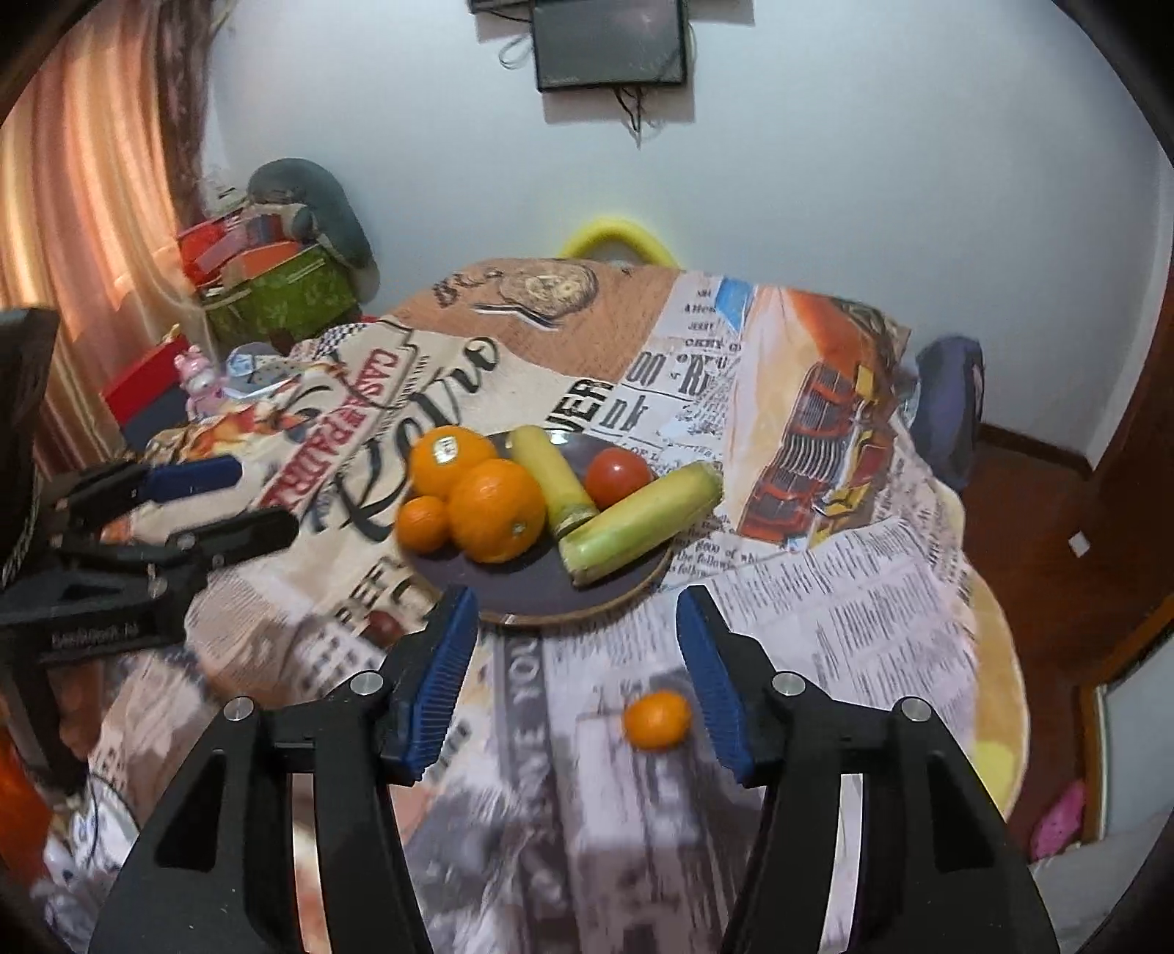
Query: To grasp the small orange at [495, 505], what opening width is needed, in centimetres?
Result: 6.1 cm
